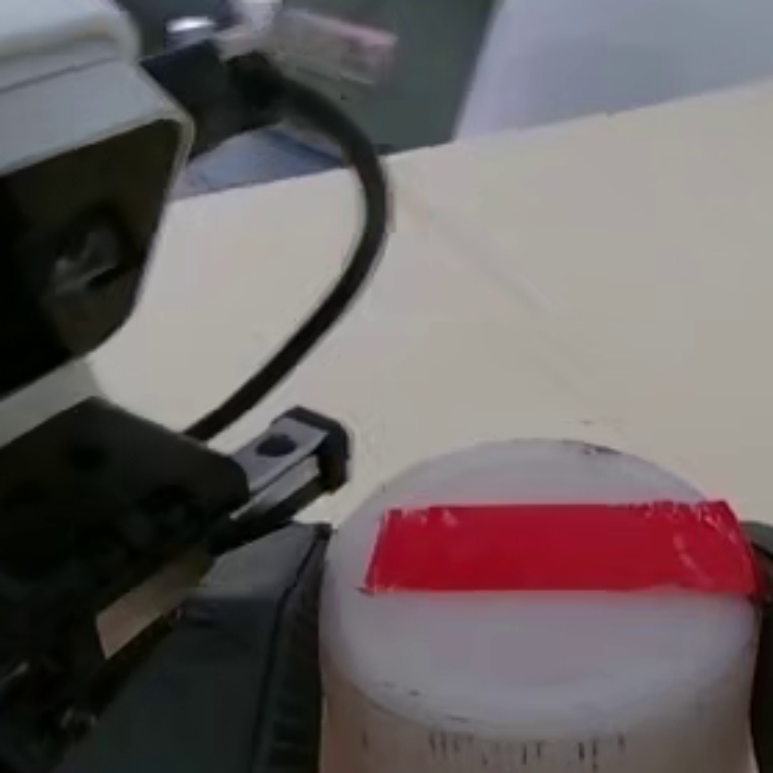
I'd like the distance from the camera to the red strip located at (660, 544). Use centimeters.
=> ~9.1 centimeters.
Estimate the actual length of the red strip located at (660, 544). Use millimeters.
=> ~31 millimeters.
